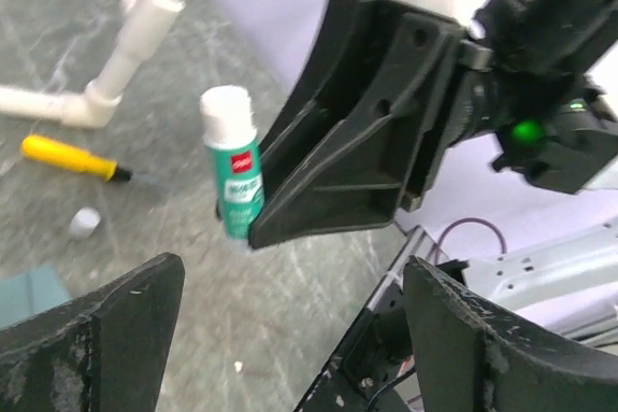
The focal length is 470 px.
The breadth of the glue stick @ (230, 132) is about 1.8 cm.
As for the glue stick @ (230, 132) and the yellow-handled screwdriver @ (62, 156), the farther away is the yellow-handled screwdriver.
